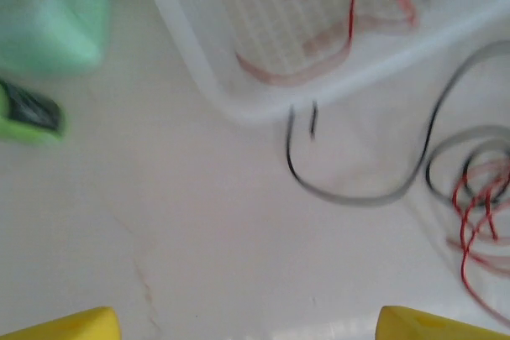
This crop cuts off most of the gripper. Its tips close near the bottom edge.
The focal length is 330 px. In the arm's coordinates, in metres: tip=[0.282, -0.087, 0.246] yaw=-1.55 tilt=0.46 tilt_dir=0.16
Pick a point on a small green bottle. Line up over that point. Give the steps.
Small green bottle: pixel (8, 112)
Going straight down, the gripper lands at: (264, 238)
Gap right in the picture: about -0.197 m
Gap up in the picture: about 0.109 m
Picture right, in the arm's axes = (cos(yaw), sin(yaw)) = (cos(-1.55), sin(-1.55)) = (0.021, -1.000)
Picture up, in the arm's axes = (-sin(yaw), cos(yaw)) = (1.000, 0.021)
Move = gap right * picture right + gap up * picture up = -0.197 * (0.021, -1.000) + 0.109 * (1.000, 0.021) = (0.105, 0.199) m
Goal = tip + move = (0.282, -0.087) + (0.105, 0.199) = (0.387, 0.112) m
Distance to move = sqrt(0.105^2 + 0.199^2) = 0.225 m
Lined up before moving (within 0.02 m)? 0.225 >= 0.02, so no
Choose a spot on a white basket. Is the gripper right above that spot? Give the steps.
White basket: pixel (260, 58)
Going straight down, the gripper lands at: (264, 238)
Gap right in the picture: about 0.001 m
Gap up in the picture: about 0.171 m
Picture right, in the arm's axes = (cos(yaw), sin(yaw)) = (cos(-1.55), sin(-1.55)) = (0.021, -1.000)
Picture up, in the arm's axes = (-sin(yaw), cos(yaw)) = (1.000, 0.021)
Move = gap right * picture right + gap up * picture up = 0.001 * (0.021, -1.000) + 0.171 * (1.000, 0.021) = (0.171, 0.003) m
Goal = tip + move = (0.282, -0.087) + (0.171, 0.003) = (0.453, -0.084) m
Distance to move = sqrt(0.171^2 + 0.003^2) = 0.171 m
Lined up (within 0.02 m)? 0.171 >= 0.02, so no
